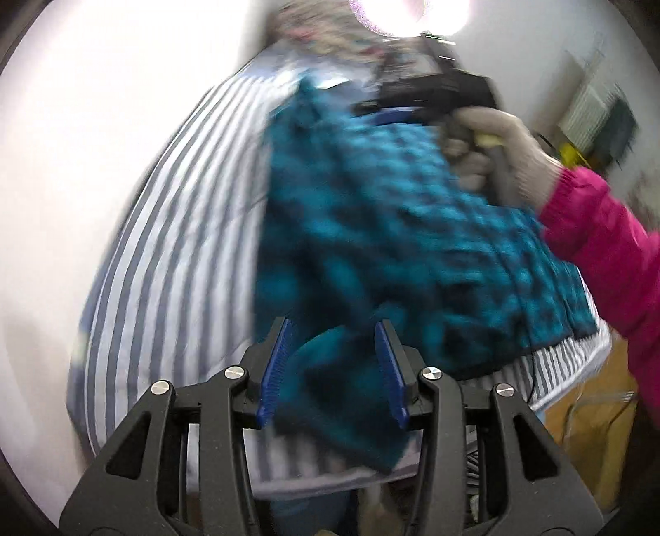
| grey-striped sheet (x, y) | (x=173, y=230) |
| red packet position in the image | can't see any red packet |
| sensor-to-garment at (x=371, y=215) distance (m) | 0.287 |
